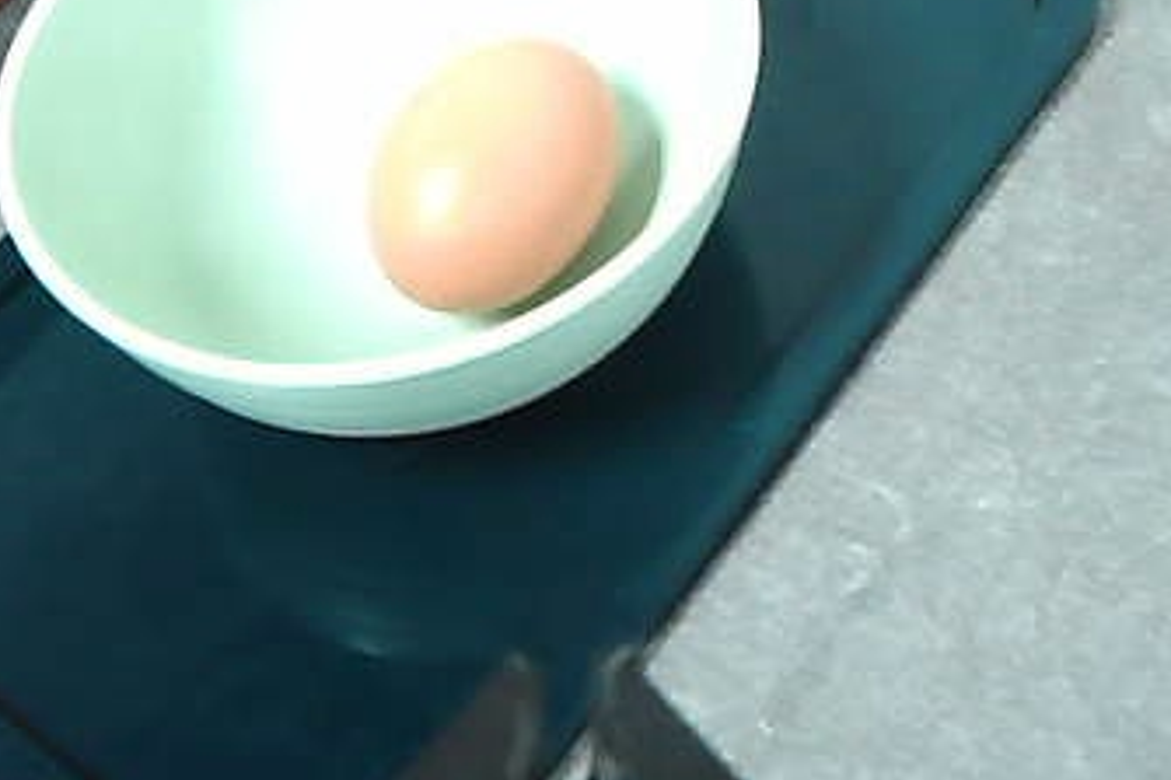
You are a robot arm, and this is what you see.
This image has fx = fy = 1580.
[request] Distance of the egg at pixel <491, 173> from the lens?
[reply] The z-distance from the camera to the egg at pixel <491, 173> is 10.9 in.
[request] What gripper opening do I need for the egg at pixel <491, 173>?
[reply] The egg at pixel <491, 173> measures 1.6 in across.
